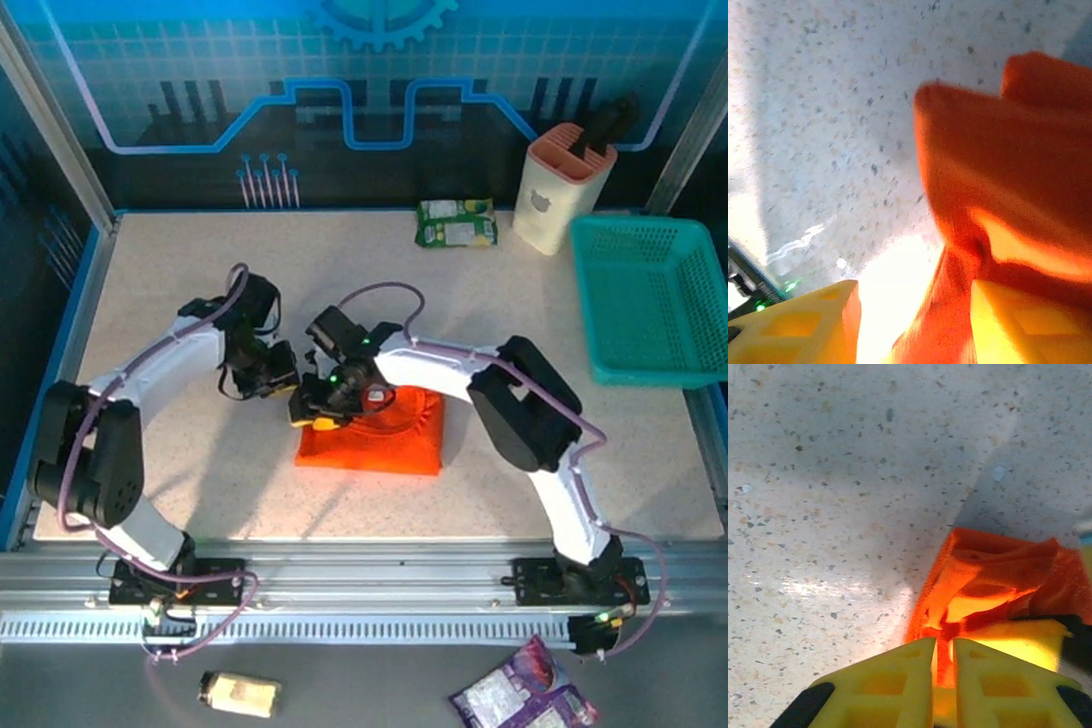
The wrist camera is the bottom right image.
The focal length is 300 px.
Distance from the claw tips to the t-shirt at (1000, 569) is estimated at 6.0 centimetres.
